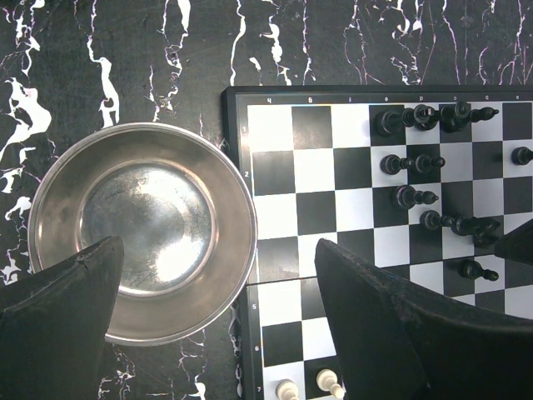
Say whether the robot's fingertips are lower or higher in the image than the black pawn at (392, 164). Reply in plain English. In the image, the robot's fingertips appear lower than the black pawn at (392, 164).
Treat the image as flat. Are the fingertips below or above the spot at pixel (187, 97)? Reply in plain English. The fingertips appear below the spot at pixel (187, 97) in the image.
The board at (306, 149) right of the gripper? yes
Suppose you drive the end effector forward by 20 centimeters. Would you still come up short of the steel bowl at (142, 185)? no
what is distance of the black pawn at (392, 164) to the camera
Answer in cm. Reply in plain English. From the viewpoint of this photo, the black pawn at (392, 164) is 27.4 centimeters away.
